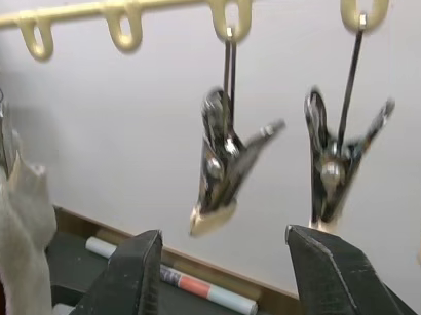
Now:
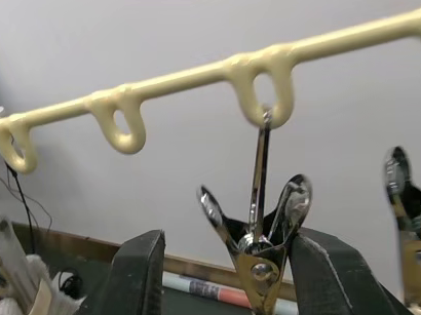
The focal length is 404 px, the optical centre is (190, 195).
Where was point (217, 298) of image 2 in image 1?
[177, 285]
